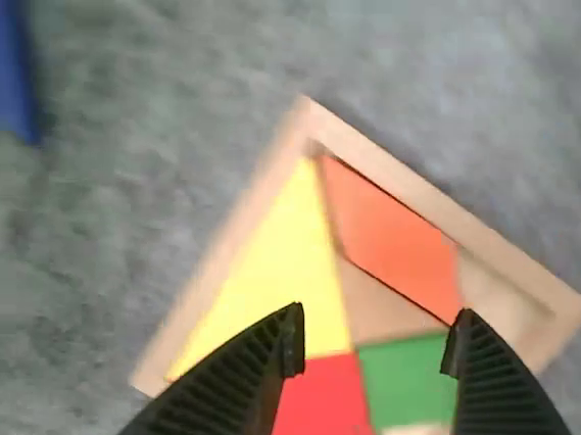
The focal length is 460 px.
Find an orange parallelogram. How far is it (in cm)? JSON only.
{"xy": [393, 240], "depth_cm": 15.5}
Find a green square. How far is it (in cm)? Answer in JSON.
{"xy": [403, 381], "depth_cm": 16.9}
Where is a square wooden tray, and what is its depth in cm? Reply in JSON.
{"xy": [307, 114], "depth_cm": 14.5}
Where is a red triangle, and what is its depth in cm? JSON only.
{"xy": [318, 419], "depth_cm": 17.4}
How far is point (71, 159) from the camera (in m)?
0.155
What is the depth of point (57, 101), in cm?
14.9
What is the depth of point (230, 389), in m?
0.093
